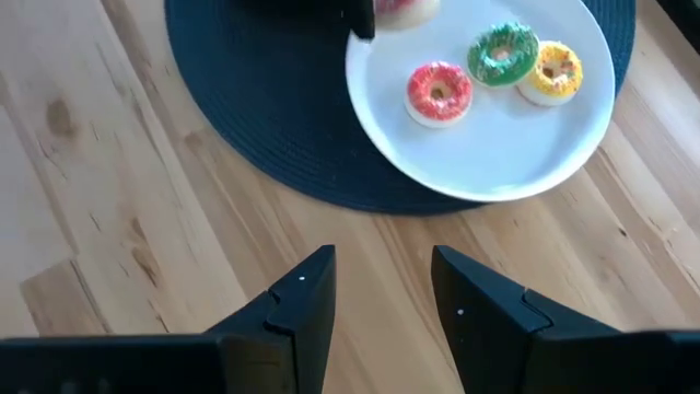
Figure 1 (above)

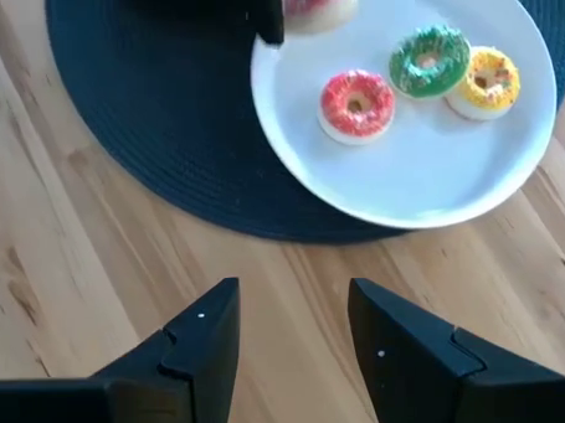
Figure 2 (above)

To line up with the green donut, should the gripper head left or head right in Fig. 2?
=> Right.
